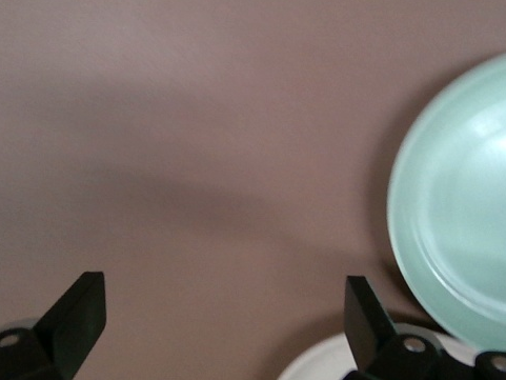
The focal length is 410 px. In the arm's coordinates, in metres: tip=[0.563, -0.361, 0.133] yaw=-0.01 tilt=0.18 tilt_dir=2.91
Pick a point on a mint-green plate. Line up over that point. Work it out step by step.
Mint-green plate: at (487, 184)
Going straight down, the gripper lands at: (271, 217)
Gap right in the image ~ 0.144 m
Gap up in the image ~ 0.025 m
Image right, in the arm's axes = (cos(yaw), sin(yaw)) = (cos(-0.01), sin(-0.01)) = (1.000, -0.010)
Image up, in the arm's axes = (-sin(yaw), cos(yaw)) = (0.010, 1.000)
Move = gap right * image right + gap up * image up = 0.144 * (1.000, -0.010) + 0.025 * (0.010, 1.000) = (0.144, 0.024) m
Target = tip + move = (0.563, -0.361) + (0.144, 0.024) = (0.707, -0.337) m
Length of the move = sqrt(0.144**2 + 0.024**2) = 0.146 m
Lined up before the move (within 0.02 m)? 0.146 >= 0.02, so no
